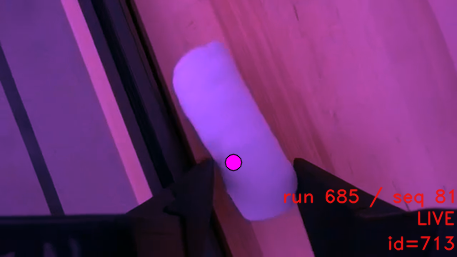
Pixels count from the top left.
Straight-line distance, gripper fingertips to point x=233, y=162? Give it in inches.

0.7

